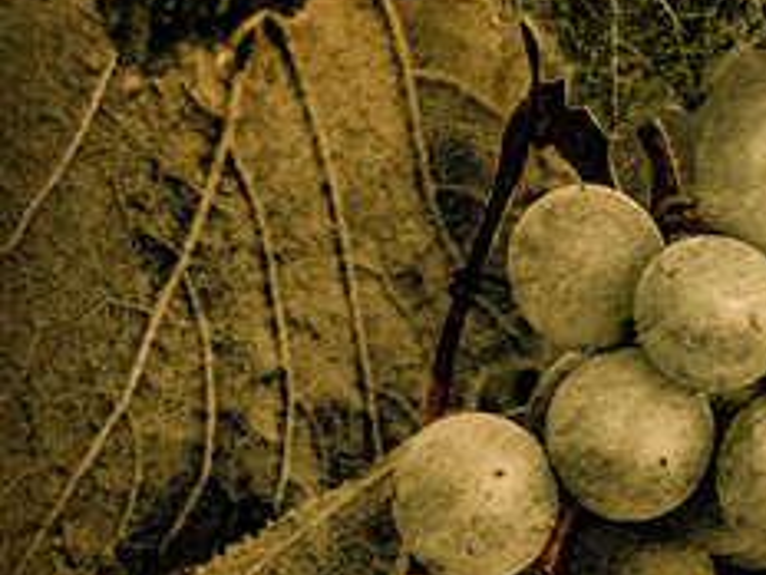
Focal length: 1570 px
I want to know how far the surface at (x=734, y=203) is from the camera.
(A) 8.3 centimetres
(B) 15.0 centimetres
(C) 4.5 centimetres
Answer: B
The small unripe grape @ (x=628, y=437) is how far from the camera?
(A) 50.3 centimetres
(B) 14.5 centimetres
(C) 93.8 centimetres
(D) 27.0 centimetres
Answer: B
How far apart, point to point, are the small unripe grape @ (x=628, y=437) and the surface at (x=183, y=566)?
(A) 14.7 centimetres
(B) 3.5 centimetres
(C) 5.7 centimetres
(D) 9.2 centimetres
Answer: C
Distance of the surface at (x=84, y=302) from the lens?
(A) 34.5 centimetres
(B) 16.1 centimetres
(C) 7.5 centimetres
(D) 3.5 centimetres
Answer: B
